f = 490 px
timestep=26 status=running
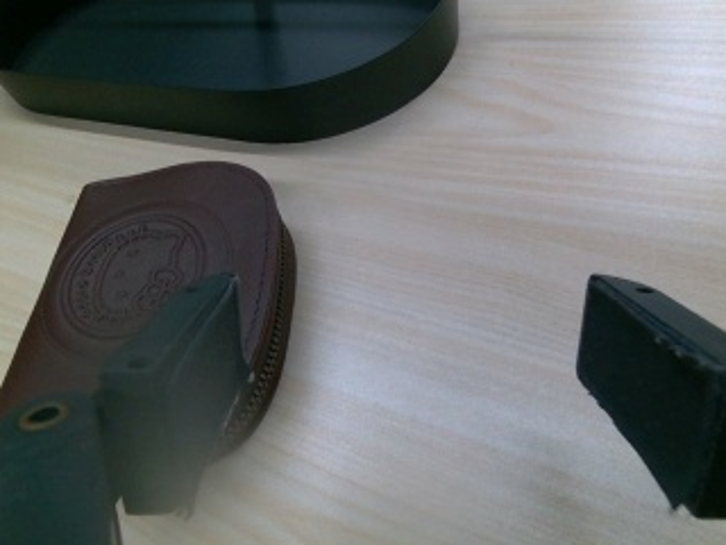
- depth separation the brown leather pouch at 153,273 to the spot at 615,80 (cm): 4.9
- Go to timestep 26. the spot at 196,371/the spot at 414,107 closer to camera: spot at 196,371
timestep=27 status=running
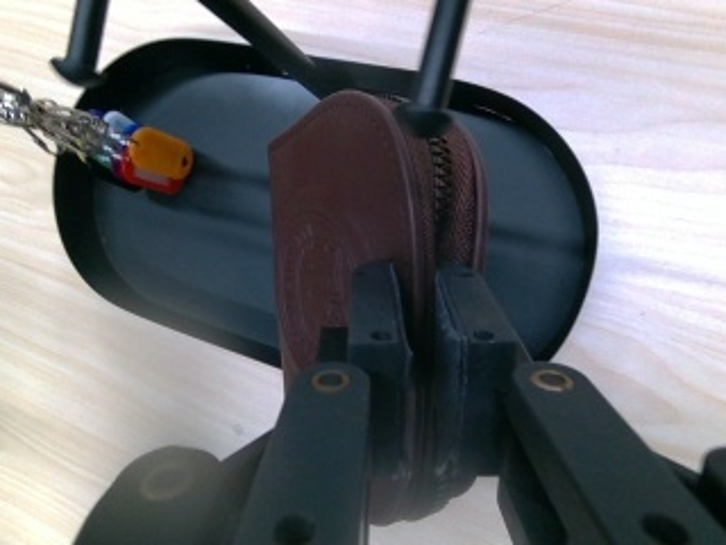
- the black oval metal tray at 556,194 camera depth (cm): 23.2
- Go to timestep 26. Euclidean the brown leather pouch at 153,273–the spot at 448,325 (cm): 9.8
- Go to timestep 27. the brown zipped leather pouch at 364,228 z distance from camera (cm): 10.5
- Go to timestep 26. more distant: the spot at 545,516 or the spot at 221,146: spot at 221,146
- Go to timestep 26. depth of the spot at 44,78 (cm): 25.1
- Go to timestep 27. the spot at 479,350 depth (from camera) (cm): 7.6
